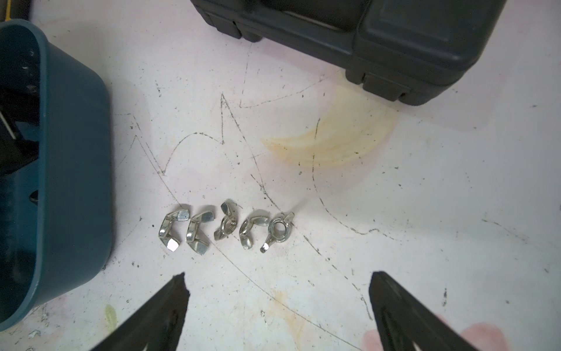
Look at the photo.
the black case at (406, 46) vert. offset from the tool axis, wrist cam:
up: 10 cm
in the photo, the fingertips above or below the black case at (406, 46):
below
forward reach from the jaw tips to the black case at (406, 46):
7 cm
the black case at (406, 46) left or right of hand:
right
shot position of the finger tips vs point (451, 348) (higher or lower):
higher
